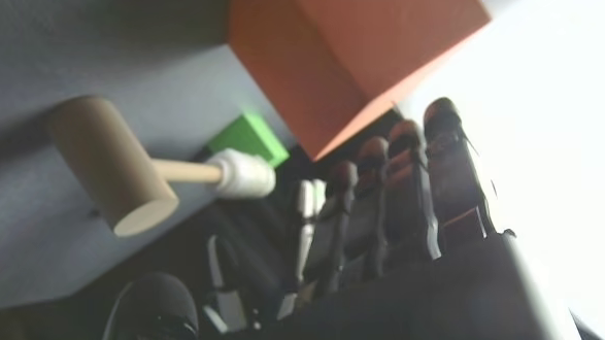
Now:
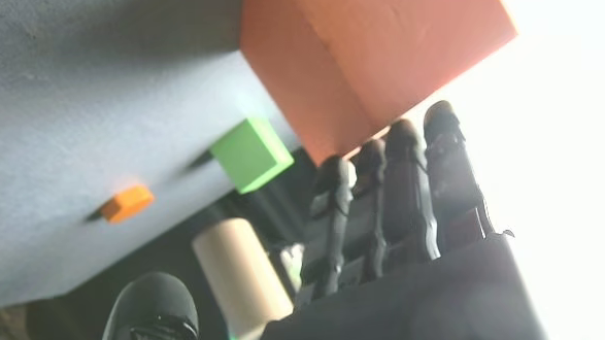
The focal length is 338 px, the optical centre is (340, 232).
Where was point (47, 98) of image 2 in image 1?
[54, 91]
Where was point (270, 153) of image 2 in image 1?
[267, 147]
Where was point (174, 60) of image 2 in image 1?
[171, 54]
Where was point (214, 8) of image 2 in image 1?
[208, 3]
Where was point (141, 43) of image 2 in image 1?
[140, 38]
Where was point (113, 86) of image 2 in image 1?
[115, 79]
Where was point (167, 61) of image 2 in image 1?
[164, 55]
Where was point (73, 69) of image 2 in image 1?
[78, 63]
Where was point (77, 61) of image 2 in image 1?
[82, 55]
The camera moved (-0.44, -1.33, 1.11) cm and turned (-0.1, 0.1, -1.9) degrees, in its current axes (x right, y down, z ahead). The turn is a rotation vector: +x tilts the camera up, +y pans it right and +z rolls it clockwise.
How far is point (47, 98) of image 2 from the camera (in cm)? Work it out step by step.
In image 1: (54, 91)
Lens distortion: small
Corrected for the turn = (54, 91) rotated by (0.1, -0.1, 1.9) degrees = (58, 81)
Disparity in y = 81 - 98 = -17 px
Pixels from centre = 81 - 232 = -151 px
Depth = (focal length * move down - pixels from centre * move ahead) / disparity = (338 * (-1.33) - (-151) * 1.11) / (-17) = (-449.54 - (-167.61)) / (-17) = -281.93 / (-17) = 16.6 cm
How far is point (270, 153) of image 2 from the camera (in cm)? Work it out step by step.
In image 1: (267, 147)
Lens distortion: small
Corrected for the turn = (267, 147) rotated by (0.1, -0.1, 1.9) degrees = (269, 144)
Disparity in y = 144 - 153 = -9 px, too small to triangulate
Depth ~ 39.4 cm
